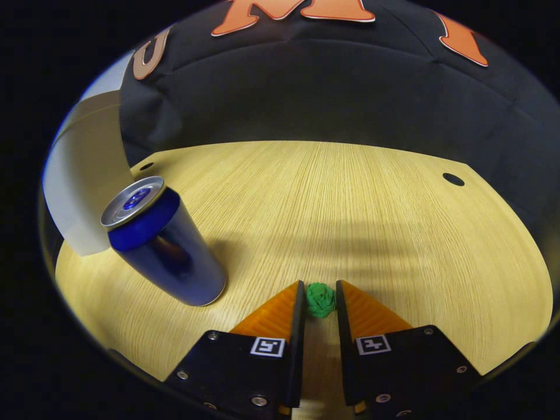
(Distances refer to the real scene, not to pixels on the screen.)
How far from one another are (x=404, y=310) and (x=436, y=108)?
45.3 centimetres

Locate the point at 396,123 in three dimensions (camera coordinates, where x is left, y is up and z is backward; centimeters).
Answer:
(-25.4, 23.0, -32.2)

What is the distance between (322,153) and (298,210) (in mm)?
204

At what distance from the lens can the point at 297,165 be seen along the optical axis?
1.093ft

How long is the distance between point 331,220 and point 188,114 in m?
0.517

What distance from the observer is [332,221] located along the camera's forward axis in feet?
0.699

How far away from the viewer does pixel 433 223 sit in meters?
0.184

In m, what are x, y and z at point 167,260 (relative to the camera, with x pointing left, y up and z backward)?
(0.073, -0.034, -0.098)

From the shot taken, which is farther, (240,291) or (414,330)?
(240,291)

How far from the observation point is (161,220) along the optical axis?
0.091m

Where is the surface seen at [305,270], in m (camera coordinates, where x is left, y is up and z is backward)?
(-0.022, -0.064, -0.166)

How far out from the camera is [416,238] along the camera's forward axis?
0.562 feet

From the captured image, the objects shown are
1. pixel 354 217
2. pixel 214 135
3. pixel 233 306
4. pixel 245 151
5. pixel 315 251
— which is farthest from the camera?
pixel 214 135

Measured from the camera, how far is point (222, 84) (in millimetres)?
339

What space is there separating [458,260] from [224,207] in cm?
31.2

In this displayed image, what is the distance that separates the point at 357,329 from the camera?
7.1 centimetres

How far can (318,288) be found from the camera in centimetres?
13.0

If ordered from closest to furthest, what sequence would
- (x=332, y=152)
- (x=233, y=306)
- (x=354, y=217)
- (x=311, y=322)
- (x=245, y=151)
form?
(x=311, y=322)
(x=233, y=306)
(x=354, y=217)
(x=332, y=152)
(x=245, y=151)

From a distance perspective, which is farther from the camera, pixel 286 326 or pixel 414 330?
pixel 286 326

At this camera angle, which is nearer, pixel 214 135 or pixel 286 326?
pixel 286 326

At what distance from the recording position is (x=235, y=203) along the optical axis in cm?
26.1

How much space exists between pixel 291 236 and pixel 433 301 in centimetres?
16.9

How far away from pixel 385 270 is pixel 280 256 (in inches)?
4.14
